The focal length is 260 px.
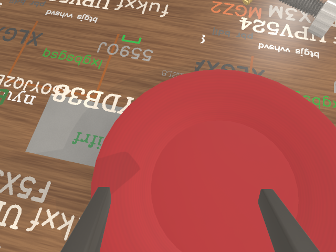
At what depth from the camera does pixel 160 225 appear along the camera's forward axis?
0.181m

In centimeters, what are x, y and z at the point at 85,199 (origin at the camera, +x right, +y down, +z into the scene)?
(-6.0, 5.4, 19.3)

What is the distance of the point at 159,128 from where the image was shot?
0.204m

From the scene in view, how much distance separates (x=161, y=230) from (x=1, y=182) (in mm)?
127

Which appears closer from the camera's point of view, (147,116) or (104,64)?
(147,116)

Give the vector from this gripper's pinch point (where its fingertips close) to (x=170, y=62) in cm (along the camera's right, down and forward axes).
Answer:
(-0.7, -9.4, 9.7)

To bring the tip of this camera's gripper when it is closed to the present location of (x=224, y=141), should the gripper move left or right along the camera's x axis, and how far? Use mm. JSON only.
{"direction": "right", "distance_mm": 34}

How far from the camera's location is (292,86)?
22.5cm

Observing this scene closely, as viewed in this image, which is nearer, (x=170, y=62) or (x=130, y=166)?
(x=130, y=166)

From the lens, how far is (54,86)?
0.759ft

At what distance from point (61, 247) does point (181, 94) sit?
14.1 cm

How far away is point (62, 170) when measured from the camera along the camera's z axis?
20.2cm

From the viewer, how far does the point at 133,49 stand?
245 mm

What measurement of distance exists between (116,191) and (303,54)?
0.200 m

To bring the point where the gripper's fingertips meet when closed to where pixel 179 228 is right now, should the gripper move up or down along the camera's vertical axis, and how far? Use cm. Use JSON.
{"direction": "down", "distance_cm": 3.4}

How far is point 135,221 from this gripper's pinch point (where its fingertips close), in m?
0.055

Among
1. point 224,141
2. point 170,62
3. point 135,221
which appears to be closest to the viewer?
point 135,221

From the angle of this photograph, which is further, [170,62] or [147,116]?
[170,62]

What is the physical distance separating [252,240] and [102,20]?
232mm

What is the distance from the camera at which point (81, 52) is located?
0.245 meters

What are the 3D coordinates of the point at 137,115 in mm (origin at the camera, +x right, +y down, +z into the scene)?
(-24, -8, 202)

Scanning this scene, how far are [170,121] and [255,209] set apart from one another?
0.088 metres

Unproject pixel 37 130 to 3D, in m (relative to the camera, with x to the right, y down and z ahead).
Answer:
(-0.107, 0.004, 0.215)

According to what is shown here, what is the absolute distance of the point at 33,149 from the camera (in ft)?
0.687

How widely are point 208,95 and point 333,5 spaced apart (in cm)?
12.5

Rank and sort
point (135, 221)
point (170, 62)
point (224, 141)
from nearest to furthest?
point (135, 221) < point (224, 141) < point (170, 62)

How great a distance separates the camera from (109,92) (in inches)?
8.95
